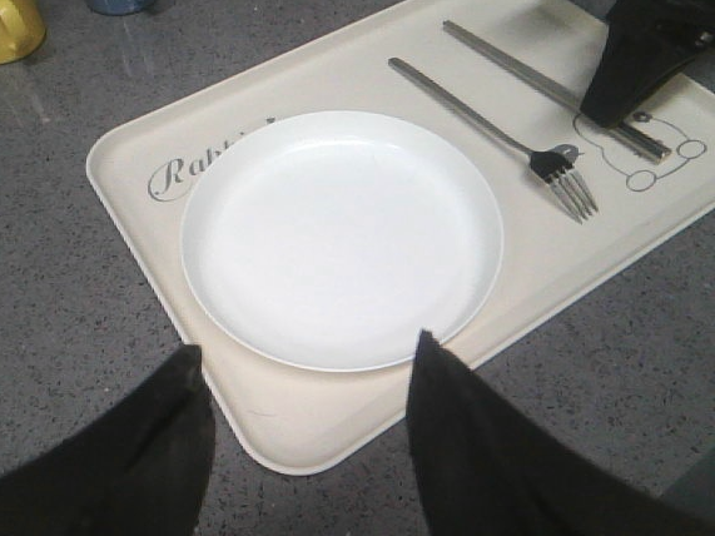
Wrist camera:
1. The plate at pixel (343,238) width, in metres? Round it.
Around 0.18 metres.
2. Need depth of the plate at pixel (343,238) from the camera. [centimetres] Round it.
Around 37 centimetres.
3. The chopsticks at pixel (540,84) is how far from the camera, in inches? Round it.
Around 17 inches.
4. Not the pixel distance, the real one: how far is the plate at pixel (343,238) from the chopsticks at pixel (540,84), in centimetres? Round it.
Around 19 centimetres.
